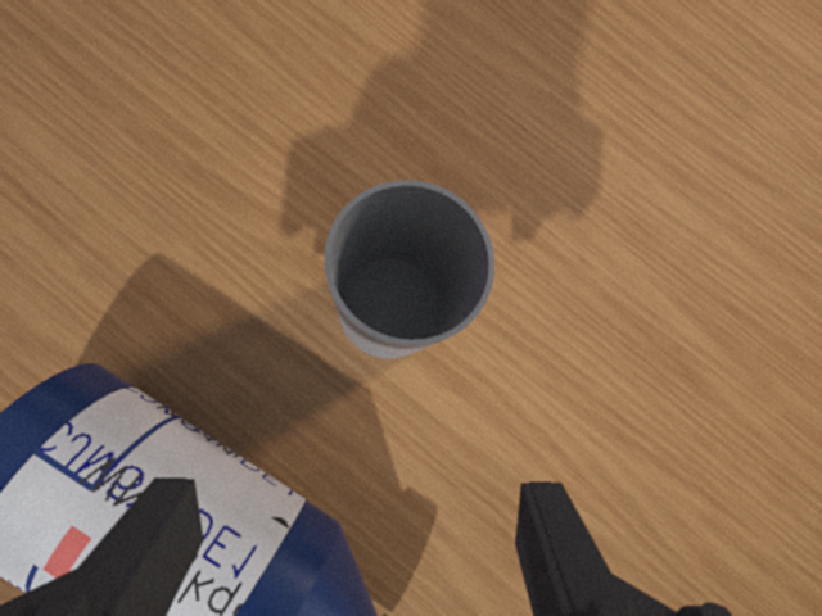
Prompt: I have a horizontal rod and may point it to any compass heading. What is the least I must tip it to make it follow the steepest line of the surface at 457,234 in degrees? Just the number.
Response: 88

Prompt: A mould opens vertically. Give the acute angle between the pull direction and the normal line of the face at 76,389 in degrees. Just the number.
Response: 55

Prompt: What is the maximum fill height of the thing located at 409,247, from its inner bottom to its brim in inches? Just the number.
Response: 3

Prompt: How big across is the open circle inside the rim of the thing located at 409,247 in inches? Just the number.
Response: 2

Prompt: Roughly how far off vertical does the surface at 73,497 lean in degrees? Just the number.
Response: 81

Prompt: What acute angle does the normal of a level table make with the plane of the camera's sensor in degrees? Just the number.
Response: 77

